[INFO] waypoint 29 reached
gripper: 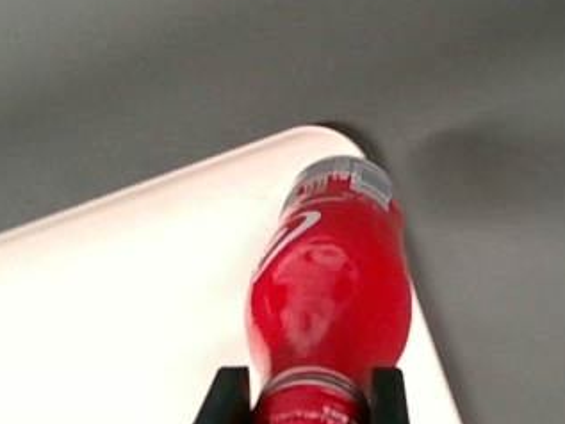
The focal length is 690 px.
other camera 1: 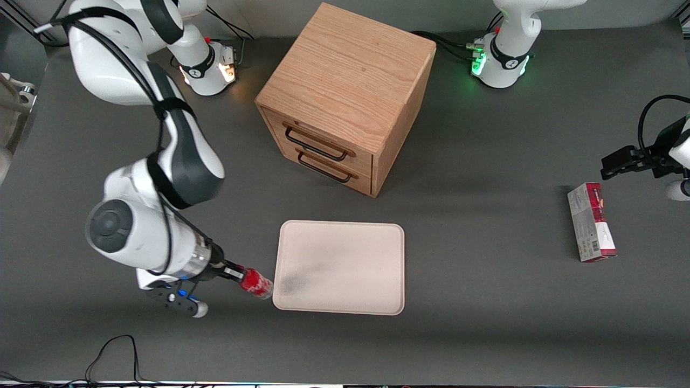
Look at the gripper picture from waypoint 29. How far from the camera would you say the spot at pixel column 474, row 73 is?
360 millimetres from the camera.
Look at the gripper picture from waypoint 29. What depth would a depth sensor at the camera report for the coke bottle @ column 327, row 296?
The depth is 182 millimetres.
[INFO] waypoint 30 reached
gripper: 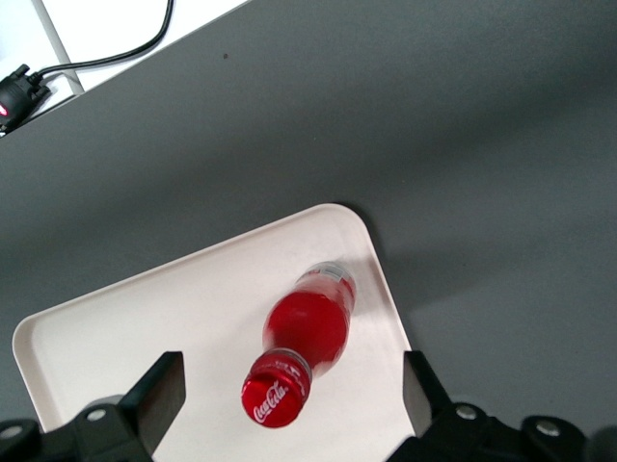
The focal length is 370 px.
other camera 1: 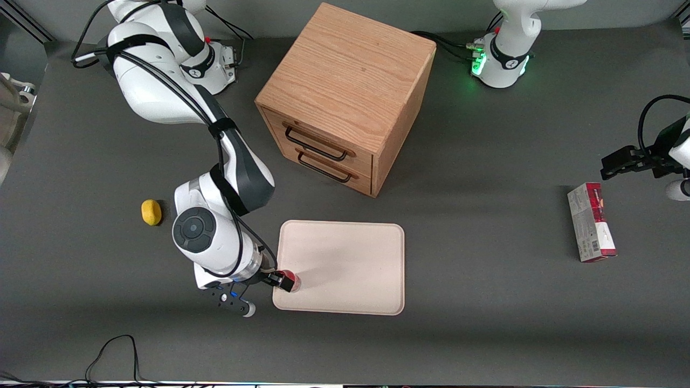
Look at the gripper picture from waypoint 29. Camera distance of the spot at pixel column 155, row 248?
I'd estimate 427 millimetres.
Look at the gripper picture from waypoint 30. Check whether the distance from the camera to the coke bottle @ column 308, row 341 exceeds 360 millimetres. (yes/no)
no
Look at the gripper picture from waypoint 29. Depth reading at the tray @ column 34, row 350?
The tray @ column 34, row 350 sits about 462 millimetres away.
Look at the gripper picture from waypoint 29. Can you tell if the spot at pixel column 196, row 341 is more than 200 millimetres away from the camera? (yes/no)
yes
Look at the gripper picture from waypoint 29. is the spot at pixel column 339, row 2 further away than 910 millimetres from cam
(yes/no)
no
